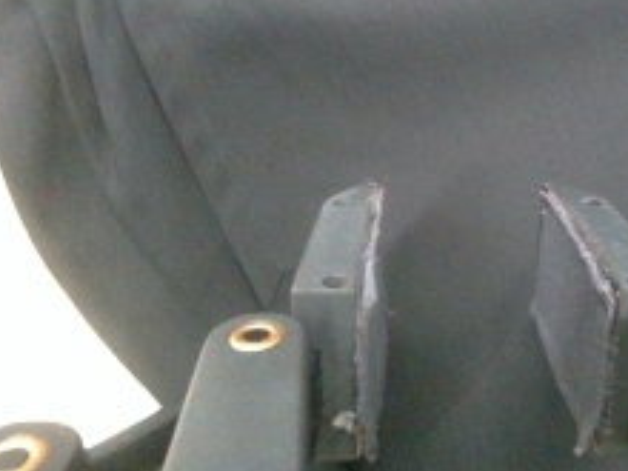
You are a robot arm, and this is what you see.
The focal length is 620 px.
- How far from the camera would you say the spot at pixel (x=261, y=289) is?
- 0.103 meters.
- how far away is the spot at pixel (x=492, y=398) from the camera in this shot
- 0.096 meters.
- Give me the depth of the spot at pixel (x=458, y=215).
- 0.113 meters.
